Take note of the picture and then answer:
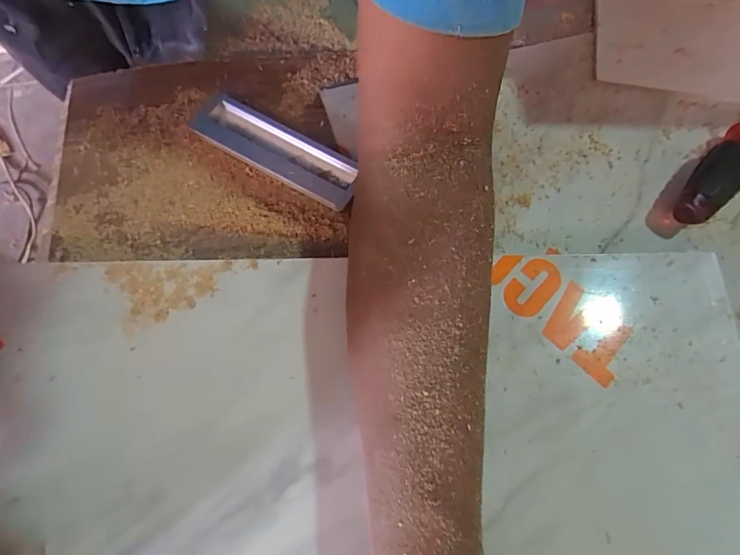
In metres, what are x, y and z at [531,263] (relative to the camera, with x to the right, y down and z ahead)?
(0.108, -0.009, 0.287)

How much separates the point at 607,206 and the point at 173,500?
35.4 cm

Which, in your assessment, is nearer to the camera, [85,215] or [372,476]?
[372,476]

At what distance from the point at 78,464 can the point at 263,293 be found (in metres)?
0.14

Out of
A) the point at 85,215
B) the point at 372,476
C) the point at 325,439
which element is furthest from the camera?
the point at 85,215

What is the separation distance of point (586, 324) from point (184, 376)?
251 millimetres

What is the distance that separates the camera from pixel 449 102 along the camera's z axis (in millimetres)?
209

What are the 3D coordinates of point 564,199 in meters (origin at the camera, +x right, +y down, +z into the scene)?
(0.146, -0.059, 0.324)

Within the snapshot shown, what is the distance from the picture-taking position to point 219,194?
0.32m

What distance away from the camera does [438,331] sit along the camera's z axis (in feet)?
0.68

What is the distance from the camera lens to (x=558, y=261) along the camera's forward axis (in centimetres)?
28.8

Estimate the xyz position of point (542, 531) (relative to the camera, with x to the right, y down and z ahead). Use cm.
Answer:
(9.5, 14.0, 23.7)

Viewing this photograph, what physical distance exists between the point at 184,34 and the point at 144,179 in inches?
13.62

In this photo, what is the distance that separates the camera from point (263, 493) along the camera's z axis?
242 millimetres

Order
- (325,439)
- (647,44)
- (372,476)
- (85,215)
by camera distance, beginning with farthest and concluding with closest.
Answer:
(647,44), (85,215), (325,439), (372,476)

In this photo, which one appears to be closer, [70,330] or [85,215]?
[70,330]

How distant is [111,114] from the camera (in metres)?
0.34

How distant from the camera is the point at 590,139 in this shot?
34.4 cm

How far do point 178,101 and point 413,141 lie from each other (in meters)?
0.22

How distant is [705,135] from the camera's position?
0.36m

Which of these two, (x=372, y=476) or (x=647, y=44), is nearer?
(x=372, y=476)

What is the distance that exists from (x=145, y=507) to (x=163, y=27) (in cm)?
56.7

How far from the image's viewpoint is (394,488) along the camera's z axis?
194 mm
